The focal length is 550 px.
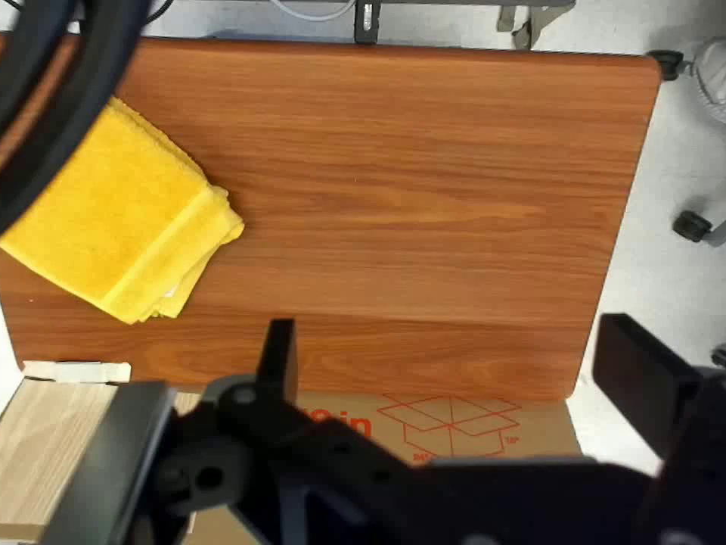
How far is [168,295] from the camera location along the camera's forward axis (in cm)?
51.7

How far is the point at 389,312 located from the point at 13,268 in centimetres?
35.8

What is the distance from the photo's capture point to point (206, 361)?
568mm

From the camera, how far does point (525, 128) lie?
46.0cm

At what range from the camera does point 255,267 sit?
1.709 feet

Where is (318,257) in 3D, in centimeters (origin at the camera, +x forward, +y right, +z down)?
(51.5, -4.1, -1.4)

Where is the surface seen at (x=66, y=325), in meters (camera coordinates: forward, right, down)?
(0.546, -0.293, 0.052)

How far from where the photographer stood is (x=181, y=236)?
0.48 meters

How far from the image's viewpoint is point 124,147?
0.45m

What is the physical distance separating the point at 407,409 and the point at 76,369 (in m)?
0.34

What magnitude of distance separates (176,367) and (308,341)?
5.58 inches

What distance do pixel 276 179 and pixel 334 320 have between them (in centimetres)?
15.0

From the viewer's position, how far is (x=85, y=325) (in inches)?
21.56

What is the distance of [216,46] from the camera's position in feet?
1.45

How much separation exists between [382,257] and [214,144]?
0.585ft

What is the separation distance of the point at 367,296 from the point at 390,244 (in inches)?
2.30

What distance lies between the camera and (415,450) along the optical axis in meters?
0.53

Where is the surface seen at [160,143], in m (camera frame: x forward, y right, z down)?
(0.455, -0.167, -0.106)
